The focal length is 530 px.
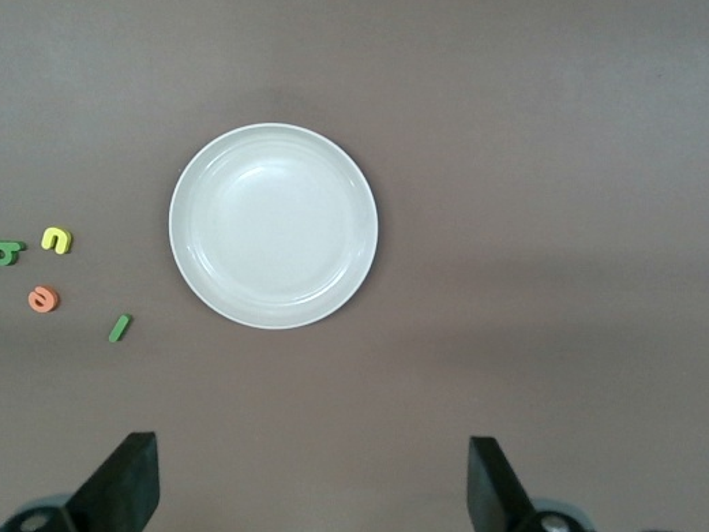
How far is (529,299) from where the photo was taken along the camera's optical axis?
551 mm

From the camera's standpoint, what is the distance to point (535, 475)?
0.594 metres

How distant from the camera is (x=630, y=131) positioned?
51.8 centimetres

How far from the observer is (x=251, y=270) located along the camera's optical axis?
0.532m

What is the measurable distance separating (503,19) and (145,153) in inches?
14.43

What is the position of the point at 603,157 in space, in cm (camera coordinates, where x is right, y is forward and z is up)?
(24.8, 52.2, 10.8)

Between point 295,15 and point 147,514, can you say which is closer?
point 147,514

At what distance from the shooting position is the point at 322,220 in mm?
523

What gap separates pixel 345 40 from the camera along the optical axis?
492 millimetres

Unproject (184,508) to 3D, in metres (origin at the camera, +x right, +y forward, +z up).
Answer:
(-0.190, 0.592, -0.271)

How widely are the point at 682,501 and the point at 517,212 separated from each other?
1.294 ft

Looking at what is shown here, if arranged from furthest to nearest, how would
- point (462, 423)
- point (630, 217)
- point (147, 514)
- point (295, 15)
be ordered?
point (462, 423), point (630, 217), point (295, 15), point (147, 514)

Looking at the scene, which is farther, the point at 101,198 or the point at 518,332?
the point at 518,332

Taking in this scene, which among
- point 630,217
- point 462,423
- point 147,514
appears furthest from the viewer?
point 462,423

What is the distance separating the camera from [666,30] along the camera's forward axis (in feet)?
1.636

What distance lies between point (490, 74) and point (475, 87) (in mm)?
19

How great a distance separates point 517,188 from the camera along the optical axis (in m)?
0.527

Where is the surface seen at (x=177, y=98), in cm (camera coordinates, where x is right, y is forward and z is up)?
(-16.9, 49.8, 16.0)

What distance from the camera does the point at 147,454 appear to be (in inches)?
5.67

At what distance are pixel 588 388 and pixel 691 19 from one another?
383mm

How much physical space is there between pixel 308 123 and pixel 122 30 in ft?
0.632

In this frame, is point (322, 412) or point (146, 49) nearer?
point (146, 49)

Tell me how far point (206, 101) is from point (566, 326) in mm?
431
